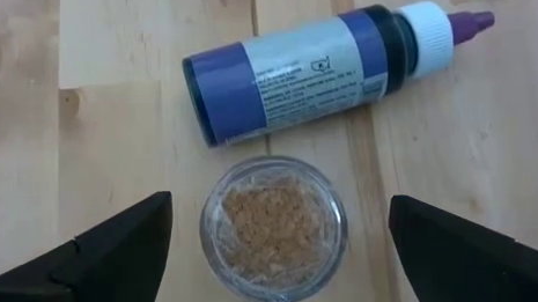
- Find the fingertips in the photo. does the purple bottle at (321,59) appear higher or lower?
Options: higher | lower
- higher
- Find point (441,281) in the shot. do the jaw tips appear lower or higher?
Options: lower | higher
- higher
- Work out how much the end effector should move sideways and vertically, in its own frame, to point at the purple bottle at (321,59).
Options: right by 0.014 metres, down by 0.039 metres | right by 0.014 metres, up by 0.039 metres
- right by 0.014 metres, up by 0.039 metres
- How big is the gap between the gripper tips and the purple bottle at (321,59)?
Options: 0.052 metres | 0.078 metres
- 0.052 metres
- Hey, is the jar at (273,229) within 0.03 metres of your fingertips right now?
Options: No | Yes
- Yes
